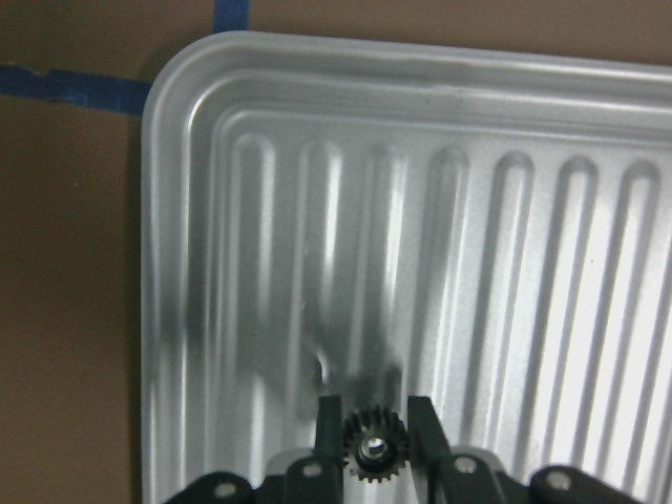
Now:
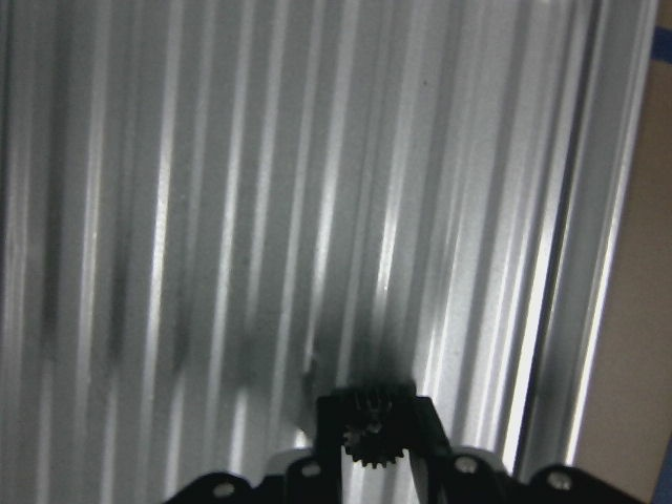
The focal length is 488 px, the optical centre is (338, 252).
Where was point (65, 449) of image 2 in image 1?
out of view
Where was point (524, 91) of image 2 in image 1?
out of view
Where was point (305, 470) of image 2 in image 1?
on the gripper
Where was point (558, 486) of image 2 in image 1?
on the gripper
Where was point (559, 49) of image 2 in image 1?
out of view
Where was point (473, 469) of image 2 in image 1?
on the gripper
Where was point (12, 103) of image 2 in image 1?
[217, 306]
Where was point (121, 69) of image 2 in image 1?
[314, 271]
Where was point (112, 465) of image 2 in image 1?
out of view
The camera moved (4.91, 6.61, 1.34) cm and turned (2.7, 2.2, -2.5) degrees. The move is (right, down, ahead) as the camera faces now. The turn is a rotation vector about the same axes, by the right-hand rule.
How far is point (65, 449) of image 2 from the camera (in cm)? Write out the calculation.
In image 1: out of view, so can't triangulate
Depth ≈ 15.5 cm
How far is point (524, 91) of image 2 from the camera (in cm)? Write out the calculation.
In image 1: out of view, so can't triangulate
Depth ≈ 15.0 cm
